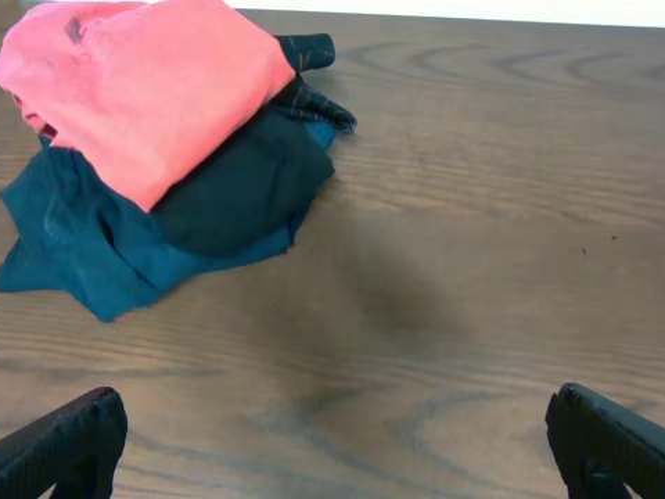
depth to pixel (492, 103) (centimetres) = 54.9
depth at pixel (251, 94) (centimetres) = 33.3
depth at pixel (268, 386) (centimetres) = 38.0
Distance (pixel (452, 348), pixel (492, 103)) (centimetres) = 32.2
pixel (664, 480) range from camera (centimetres) = 6.3
camera-nearest of pixel (438, 384) and pixel (468, 187) = pixel (438, 384)
depth at pixel (452, 348) (centimetres) = 39.4
